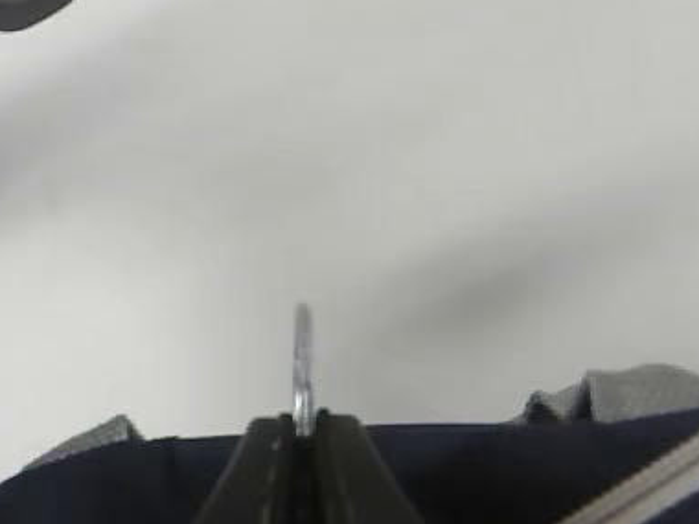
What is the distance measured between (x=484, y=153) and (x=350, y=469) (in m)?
0.347

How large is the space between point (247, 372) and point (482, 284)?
10.9cm

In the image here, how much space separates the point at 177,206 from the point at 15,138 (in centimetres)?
13.3

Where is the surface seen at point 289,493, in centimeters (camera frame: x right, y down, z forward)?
(-0.6, 2.5, 9.6)

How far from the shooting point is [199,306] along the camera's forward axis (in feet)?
1.381

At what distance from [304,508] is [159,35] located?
489 millimetres

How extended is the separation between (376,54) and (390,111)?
0.148ft

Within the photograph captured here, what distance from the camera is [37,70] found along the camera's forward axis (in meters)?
0.561

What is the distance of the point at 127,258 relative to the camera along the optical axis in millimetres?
450

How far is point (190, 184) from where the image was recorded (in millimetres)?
469

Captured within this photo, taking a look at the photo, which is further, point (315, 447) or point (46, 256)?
point (46, 256)

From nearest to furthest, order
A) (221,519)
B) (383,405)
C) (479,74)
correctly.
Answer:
(221,519), (383,405), (479,74)

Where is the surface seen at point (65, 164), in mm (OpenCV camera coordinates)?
(-160, -55, 504)

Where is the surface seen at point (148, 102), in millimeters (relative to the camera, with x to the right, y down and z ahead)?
(-116, -92, 517)

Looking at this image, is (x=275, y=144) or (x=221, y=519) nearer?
(x=221, y=519)

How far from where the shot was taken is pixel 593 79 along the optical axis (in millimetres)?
442

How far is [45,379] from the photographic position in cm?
41.8

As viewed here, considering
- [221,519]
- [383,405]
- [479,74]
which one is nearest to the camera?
[221,519]

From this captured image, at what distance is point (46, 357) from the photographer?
426 millimetres

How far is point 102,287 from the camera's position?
0.443 meters

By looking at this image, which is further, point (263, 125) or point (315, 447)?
point (263, 125)

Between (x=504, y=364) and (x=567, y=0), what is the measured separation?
0.706ft

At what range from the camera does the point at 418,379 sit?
370 millimetres
